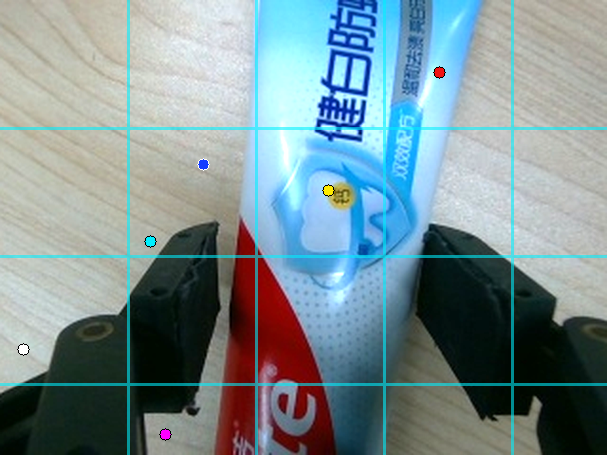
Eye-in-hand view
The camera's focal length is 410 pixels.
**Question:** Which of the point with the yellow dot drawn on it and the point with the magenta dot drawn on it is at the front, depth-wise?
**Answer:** the point with the yellow dot drawn on it

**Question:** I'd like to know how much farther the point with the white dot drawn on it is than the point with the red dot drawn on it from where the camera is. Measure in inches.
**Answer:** 0.8 inches

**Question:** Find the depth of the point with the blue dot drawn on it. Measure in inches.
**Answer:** 4.4 inches

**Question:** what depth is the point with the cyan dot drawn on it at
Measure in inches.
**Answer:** 4.5 inches

